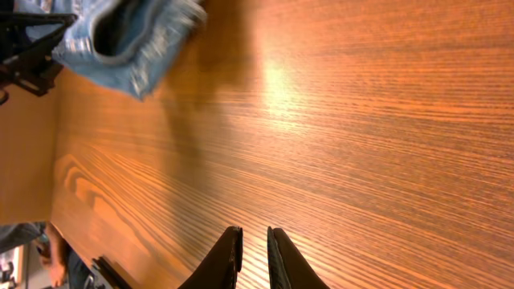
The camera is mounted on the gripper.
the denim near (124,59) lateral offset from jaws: 17.2 cm to the left.
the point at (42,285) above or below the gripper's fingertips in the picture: Below.
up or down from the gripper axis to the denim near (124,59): Up.
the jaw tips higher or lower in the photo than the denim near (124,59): Lower.
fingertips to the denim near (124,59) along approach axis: 27.9 cm.
